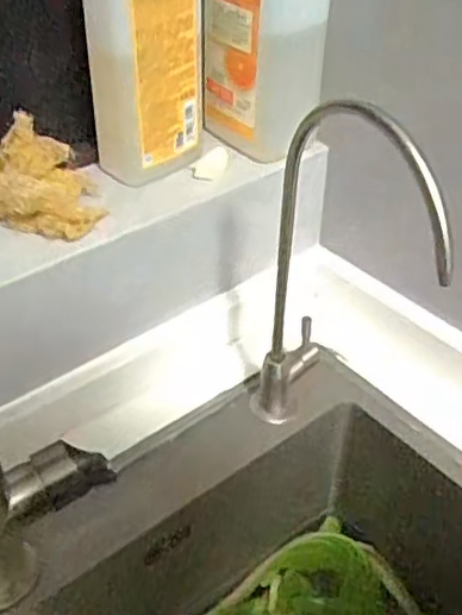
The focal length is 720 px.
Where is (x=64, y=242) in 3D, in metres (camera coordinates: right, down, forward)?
(-0.124, -0.049, 0.530)

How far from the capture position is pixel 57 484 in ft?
1.543

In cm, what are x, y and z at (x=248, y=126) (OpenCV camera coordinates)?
(1.5, -15.6, 61.0)

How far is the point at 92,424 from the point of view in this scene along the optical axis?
587 millimetres

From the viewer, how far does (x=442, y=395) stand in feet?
2.172

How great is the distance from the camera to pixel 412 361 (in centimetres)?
67.2

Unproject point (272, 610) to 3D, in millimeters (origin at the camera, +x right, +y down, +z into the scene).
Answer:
(35, 259, 635)

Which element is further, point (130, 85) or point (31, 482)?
point (130, 85)

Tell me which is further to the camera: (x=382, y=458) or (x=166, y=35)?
(x=382, y=458)

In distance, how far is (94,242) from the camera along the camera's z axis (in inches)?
20.95

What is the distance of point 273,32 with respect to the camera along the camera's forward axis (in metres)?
0.551

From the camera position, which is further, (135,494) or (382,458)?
(382,458)

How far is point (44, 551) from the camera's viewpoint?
52.0cm

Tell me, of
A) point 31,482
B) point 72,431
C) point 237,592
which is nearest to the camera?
point 31,482

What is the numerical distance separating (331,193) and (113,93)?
0.787 ft

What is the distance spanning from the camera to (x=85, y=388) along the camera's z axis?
58.4cm

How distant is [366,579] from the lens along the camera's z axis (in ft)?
2.159

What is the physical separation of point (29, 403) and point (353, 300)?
1.033 feet

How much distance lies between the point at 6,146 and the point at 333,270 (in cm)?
32.5

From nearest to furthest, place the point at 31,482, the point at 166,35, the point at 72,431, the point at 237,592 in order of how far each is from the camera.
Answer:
the point at 31,482, the point at 166,35, the point at 72,431, the point at 237,592

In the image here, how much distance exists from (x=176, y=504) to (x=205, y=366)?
0.126 metres

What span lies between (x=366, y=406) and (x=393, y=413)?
0.023 meters

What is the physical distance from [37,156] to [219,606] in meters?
0.410
